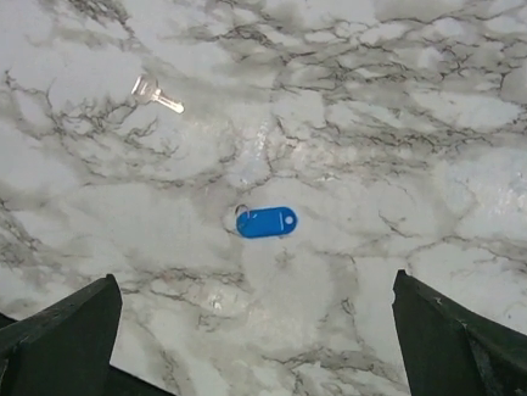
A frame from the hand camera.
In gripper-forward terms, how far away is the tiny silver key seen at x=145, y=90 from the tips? Looks like 279 mm.
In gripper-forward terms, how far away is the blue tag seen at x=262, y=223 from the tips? Looks like 169 mm.
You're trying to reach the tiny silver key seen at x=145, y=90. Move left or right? I'd say left.
